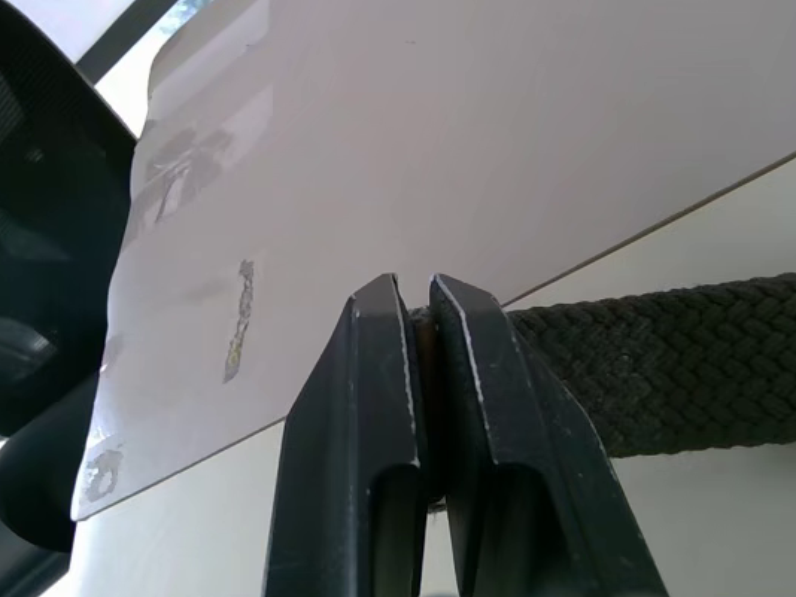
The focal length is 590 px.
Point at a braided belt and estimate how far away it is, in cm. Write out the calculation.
Location: (696, 365)
Endpoints: (677, 289), (699, 450)
Span in pixels = √((699 − 677)² + (450 − 289)²) = 162 px
True span ≈ 2.7 cm
Depth = focal length × true span / span in pixels = 590 × 2.7 / 162 = 9.8 cm
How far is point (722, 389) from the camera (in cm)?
9.6
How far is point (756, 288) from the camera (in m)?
0.100
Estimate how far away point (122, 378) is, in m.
0.291
